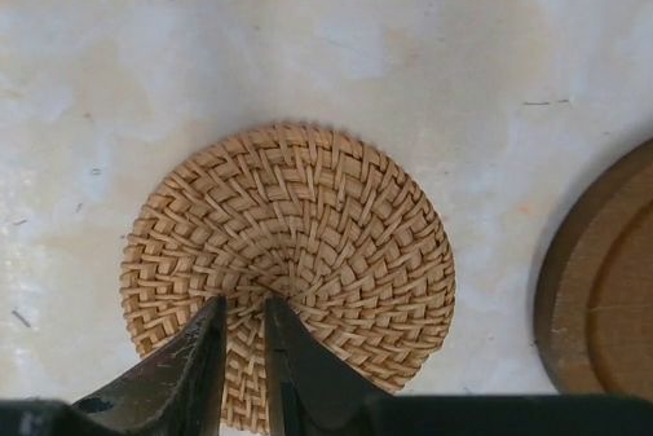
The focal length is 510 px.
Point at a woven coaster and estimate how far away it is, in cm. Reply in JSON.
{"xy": [298, 211], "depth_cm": 14.2}
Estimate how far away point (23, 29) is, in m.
0.138
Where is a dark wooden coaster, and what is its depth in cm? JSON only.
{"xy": [604, 286], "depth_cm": 14.2}
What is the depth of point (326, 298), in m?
0.149
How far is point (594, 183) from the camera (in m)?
0.143
